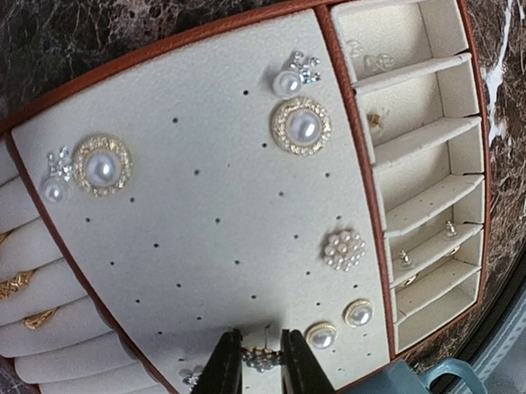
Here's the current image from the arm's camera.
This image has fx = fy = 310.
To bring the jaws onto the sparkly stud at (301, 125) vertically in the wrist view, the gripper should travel 68mm up.
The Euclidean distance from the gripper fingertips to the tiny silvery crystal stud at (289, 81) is 81mm.
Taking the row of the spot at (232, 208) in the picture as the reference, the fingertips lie below it.
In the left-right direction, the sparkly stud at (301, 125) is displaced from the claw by 10mm right.
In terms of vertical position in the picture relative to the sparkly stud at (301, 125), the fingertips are further down.
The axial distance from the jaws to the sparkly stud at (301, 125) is 16mm.
